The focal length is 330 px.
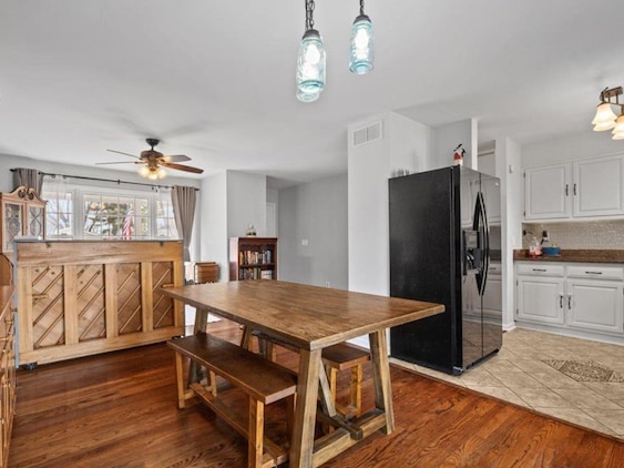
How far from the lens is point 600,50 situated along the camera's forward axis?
238 cm

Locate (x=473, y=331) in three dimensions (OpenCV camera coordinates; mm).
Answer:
(1440, 869, 2985)

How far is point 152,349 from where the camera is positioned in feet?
11.4

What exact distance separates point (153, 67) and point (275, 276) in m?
3.97

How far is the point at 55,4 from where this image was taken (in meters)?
1.84

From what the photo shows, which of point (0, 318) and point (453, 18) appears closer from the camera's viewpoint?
point (0, 318)

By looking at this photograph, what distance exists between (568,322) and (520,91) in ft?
9.13

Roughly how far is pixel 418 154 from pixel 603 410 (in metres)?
2.68

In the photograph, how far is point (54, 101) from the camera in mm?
3018

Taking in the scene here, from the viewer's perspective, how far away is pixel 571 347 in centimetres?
360

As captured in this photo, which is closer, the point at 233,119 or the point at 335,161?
the point at 233,119

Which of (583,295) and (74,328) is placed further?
(583,295)

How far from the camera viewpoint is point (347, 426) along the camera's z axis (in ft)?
5.93

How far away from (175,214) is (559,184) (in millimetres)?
5919

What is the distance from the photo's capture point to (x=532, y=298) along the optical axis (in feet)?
14.1

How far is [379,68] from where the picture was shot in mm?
2564

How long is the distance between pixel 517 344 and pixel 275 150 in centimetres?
384

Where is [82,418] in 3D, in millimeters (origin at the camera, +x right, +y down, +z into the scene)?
(-1515, 1219, 2119)

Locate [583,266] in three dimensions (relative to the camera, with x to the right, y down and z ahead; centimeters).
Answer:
(312, 38, 391)

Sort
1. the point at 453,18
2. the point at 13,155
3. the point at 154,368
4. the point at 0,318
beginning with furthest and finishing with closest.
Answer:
the point at 13,155
the point at 154,368
the point at 453,18
the point at 0,318

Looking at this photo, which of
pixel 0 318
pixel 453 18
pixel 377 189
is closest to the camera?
pixel 0 318

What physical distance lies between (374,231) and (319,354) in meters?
2.22

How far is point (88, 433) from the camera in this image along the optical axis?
1.96 m
